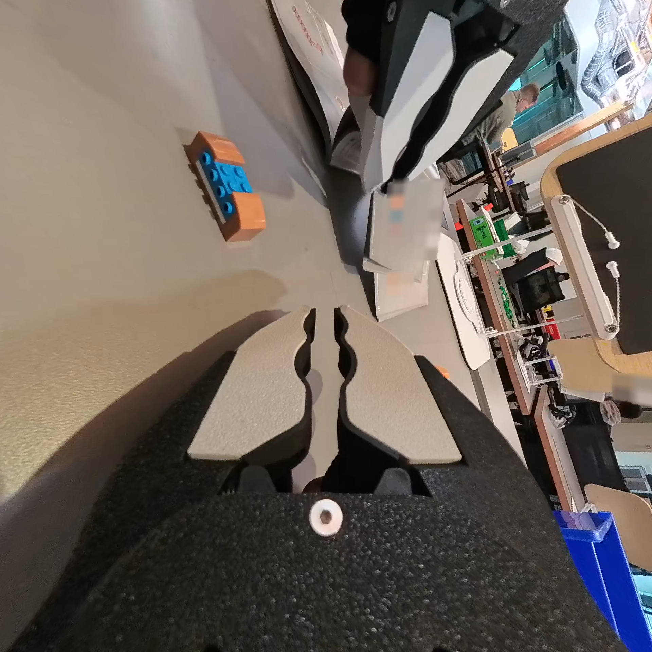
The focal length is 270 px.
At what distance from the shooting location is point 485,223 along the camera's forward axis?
4.874 ft

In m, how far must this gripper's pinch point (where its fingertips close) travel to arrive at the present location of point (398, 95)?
0.115

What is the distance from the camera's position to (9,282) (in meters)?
0.080

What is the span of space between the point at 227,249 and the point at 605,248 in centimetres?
50.6

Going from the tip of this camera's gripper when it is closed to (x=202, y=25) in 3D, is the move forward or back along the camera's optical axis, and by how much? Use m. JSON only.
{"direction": "forward", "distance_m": 0.022}

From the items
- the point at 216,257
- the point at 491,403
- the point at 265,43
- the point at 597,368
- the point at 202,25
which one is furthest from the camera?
the point at 597,368

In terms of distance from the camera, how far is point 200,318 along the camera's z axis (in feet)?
0.395

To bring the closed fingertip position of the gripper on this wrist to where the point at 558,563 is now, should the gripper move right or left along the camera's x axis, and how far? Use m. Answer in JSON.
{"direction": "right", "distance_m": 0.042}

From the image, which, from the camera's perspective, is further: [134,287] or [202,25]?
[202,25]

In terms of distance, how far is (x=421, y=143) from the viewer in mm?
173

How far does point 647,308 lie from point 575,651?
20.16 inches

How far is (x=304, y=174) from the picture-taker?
209 mm

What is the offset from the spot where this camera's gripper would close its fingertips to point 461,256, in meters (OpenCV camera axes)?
(0.235, -0.113, 0.330)

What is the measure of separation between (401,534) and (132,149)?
0.533 feet

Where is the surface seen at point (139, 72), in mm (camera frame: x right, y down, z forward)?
(-87, -119, 128)

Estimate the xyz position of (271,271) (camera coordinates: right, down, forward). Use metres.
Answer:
(-0.032, -0.032, 0.159)

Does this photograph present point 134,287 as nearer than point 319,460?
Yes

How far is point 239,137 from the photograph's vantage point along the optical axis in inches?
6.56

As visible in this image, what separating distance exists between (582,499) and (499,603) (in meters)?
2.470

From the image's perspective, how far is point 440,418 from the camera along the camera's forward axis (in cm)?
7.4

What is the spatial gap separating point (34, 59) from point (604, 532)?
40.4cm

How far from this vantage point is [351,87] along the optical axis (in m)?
0.152

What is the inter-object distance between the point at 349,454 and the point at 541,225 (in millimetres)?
3395

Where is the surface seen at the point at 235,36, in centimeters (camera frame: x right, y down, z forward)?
(-6.2, -19.8, 18.8)

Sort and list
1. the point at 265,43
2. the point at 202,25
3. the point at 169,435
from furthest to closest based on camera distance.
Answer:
the point at 265,43
the point at 202,25
the point at 169,435

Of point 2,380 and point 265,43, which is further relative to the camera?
point 265,43

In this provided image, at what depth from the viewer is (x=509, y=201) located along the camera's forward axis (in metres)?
4.902
